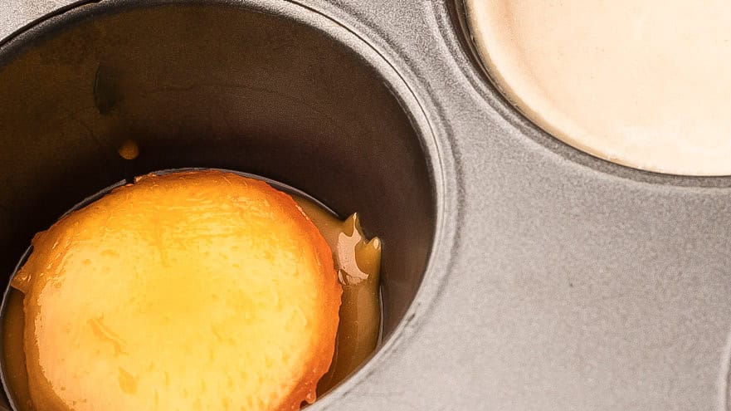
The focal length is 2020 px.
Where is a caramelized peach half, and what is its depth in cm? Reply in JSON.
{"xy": [177, 313], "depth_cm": 38.9}
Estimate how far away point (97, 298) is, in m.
0.391
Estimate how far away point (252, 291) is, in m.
0.392
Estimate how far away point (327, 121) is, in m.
0.412
